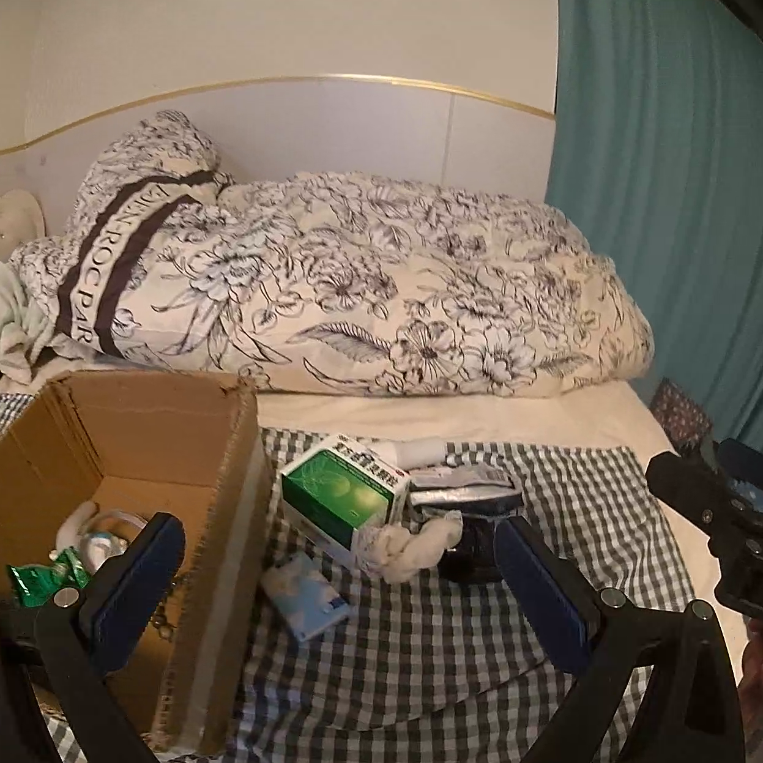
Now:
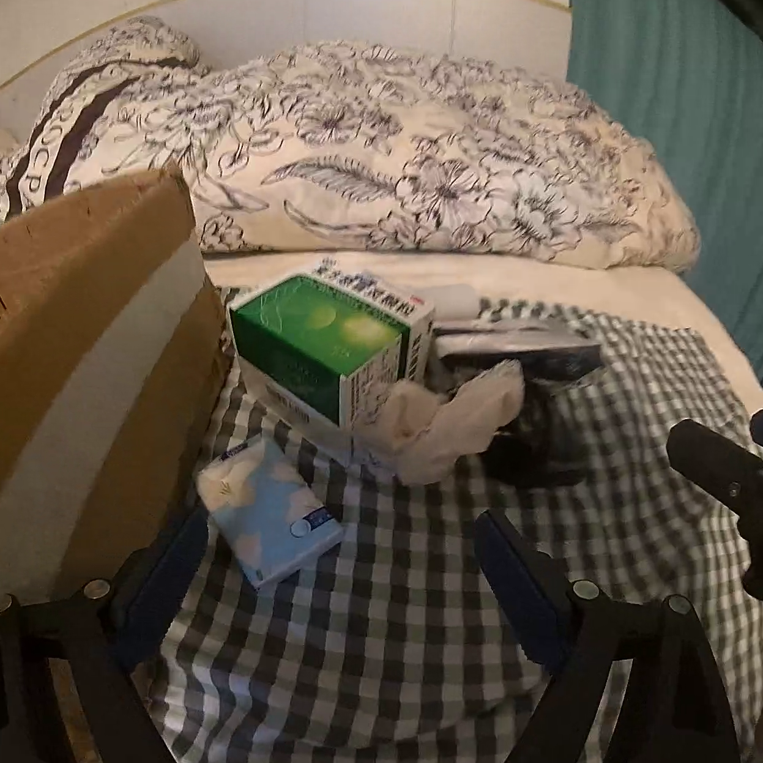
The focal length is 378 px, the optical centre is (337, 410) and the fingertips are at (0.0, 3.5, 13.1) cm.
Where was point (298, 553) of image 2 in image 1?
[325, 622]
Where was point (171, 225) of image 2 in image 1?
[251, 430]
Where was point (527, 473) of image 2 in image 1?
[466, 575]
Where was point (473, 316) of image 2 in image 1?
[440, 460]
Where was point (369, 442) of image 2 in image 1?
[366, 559]
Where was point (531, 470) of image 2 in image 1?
[468, 573]
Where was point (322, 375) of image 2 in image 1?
[341, 525]
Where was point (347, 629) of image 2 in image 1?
[354, 665]
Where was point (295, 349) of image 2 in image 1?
[325, 508]
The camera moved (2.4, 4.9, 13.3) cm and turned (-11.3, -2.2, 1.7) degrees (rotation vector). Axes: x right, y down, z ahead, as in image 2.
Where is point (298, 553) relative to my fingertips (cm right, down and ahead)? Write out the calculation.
Same point in image 1: (325, 622)
Lens distortion: noticeable, but triangulation still works here
Corrected for the turn = (325, 622) rotated by (11.3, 2.2, -1.7) degrees = (345, 533)
Parallax in x = 345 − 298 = 47 px
Pixels from centre = 345 − 337 = 8 px
Depth = (focal length × move right − pixels from centre × move ahead) / parallax = (378 × 2.4 − 8 × 13.3) / 47 = (907.2 − 106.4) / 47 = 800.8 / 47 = 17.0 cm
Right of the camera ≈ -1.9 cm
Down from the camera ≈ 6.8 cm
From the fingertips = (right, down, depth) − fingertips = (-1.9, 6.8, 17.0) − (0.0, 3.5, 13.1) = (-1.9, 3.3, 3.9) cm
Between the fingers? no
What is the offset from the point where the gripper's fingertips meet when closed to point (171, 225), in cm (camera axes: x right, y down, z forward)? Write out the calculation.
Same point in image 1: (251, 430)
Lens distortion: too large to triangulate
Depth ≈ 15.4 cm
Right of the camera ≈ -8.0 cm
Down from the camera ≈ -8.9 cm
From the fingertips = (right, down, depth) − fingertips = (-8.0, -8.9, 15.4) − (0.0, 3.5, 13.1) = (-8.0, -12.4, 2.3) cm
Between the fingers? no
